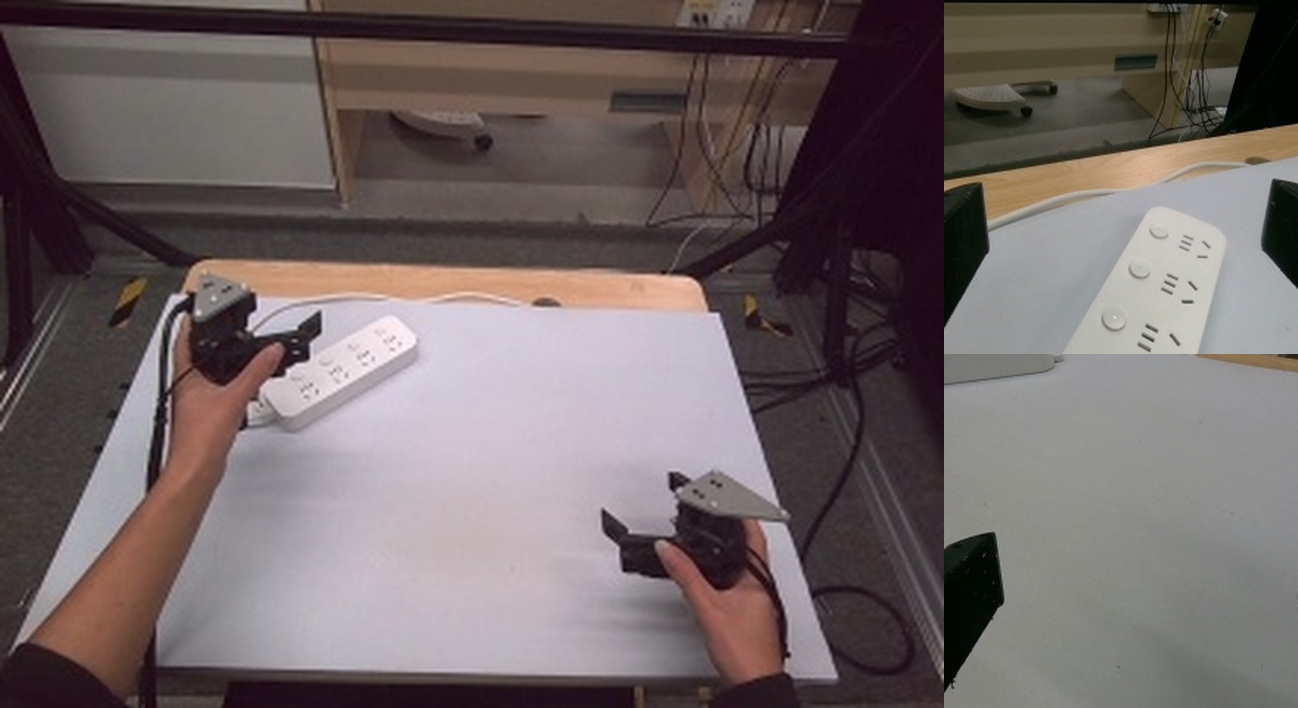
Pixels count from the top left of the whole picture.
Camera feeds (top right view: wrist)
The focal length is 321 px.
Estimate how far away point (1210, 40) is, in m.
1.519
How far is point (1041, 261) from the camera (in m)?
0.262
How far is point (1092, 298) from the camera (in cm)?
23.8
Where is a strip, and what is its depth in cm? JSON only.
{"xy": [1149, 288], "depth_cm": 21.4}
